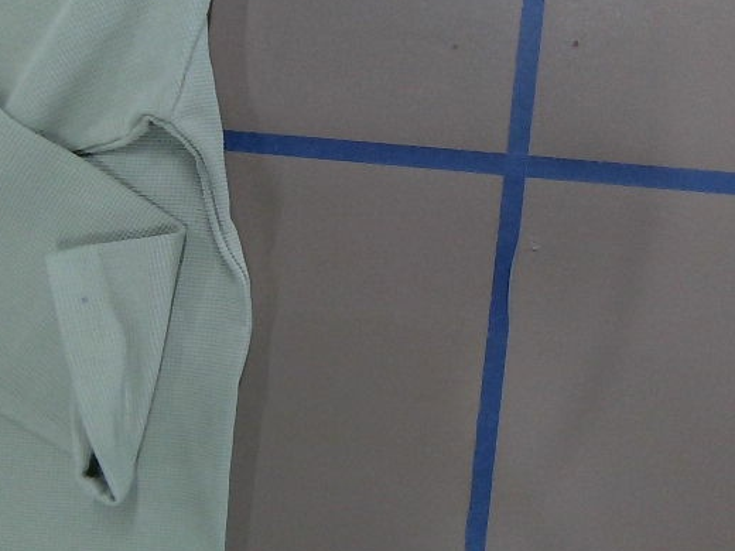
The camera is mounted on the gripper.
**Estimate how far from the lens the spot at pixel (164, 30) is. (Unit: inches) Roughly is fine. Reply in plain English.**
The spot at pixel (164, 30) sits about 12 inches away.

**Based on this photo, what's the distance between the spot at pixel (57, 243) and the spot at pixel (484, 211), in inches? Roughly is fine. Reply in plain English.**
About 8 inches.

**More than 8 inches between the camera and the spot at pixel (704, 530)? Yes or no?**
Yes

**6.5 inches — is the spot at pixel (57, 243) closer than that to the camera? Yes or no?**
No

